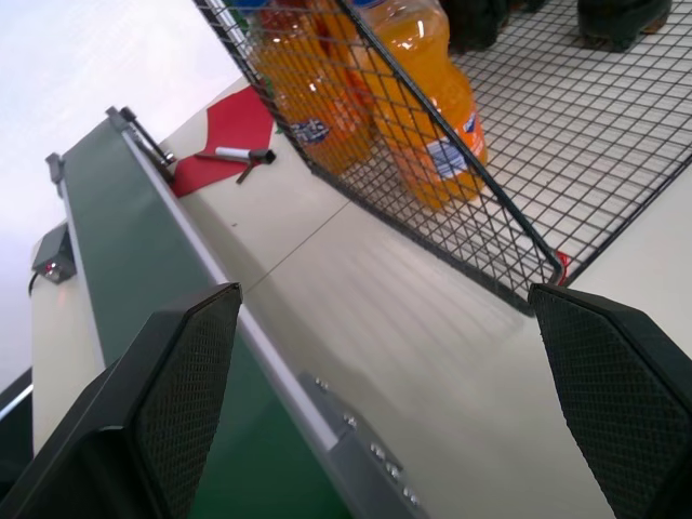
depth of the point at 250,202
Approx. 42.9 cm.
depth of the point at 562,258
Approx. 24.6 cm.
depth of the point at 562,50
Approx. 35.0 cm.
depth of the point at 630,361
Approx. 6.7 cm.
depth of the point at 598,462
Approx. 7.6 cm.
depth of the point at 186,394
Approx. 7.1 cm.
